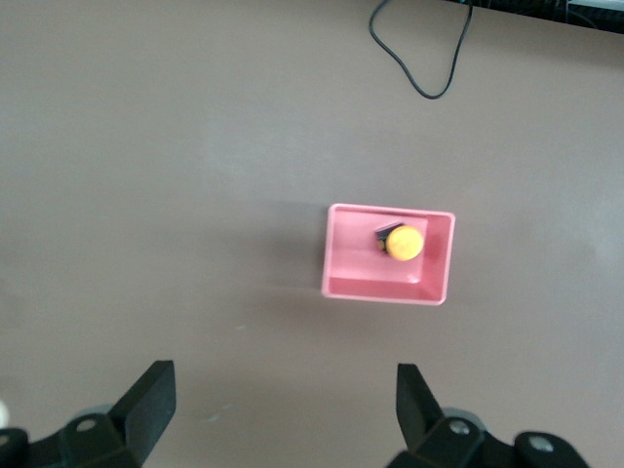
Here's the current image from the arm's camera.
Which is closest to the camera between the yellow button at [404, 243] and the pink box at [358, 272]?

yellow button

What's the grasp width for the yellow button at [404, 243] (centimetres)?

3.9

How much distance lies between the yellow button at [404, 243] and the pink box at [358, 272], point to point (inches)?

4.2

